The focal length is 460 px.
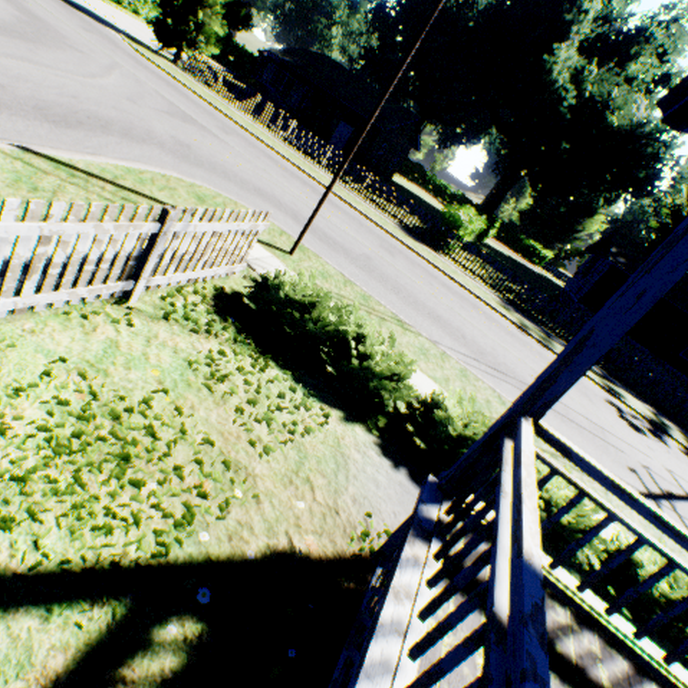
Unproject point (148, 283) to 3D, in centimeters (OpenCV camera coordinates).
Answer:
(-243, -76, 559)

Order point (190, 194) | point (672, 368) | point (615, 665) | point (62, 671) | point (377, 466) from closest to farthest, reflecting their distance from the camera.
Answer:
point (62, 671), point (615, 665), point (377, 466), point (190, 194), point (672, 368)

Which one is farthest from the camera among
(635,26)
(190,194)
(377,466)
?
(635,26)

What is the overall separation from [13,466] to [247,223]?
14.6 feet

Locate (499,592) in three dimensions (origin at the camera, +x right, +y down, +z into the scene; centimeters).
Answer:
(70, 111, 217)

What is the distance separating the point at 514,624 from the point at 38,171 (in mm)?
7824

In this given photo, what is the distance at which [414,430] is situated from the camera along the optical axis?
20.5 ft

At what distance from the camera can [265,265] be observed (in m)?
8.54

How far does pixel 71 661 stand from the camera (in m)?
2.65

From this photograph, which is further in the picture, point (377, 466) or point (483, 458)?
point (377, 466)

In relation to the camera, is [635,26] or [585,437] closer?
[585,437]

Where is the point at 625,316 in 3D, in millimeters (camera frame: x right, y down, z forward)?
(1964, -201, 3265)

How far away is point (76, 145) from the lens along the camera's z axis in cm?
832

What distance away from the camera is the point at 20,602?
2.72 metres

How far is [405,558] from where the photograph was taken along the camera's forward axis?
319cm

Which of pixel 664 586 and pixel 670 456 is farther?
pixel 670 456

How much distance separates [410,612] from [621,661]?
216 centimetres

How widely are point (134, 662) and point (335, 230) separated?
41.9ft

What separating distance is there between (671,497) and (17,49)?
1955 centimetres

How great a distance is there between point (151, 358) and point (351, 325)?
269cm

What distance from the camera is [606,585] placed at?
6196 millimetres

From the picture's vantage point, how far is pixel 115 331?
4.95 metres

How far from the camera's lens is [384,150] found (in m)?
36.6
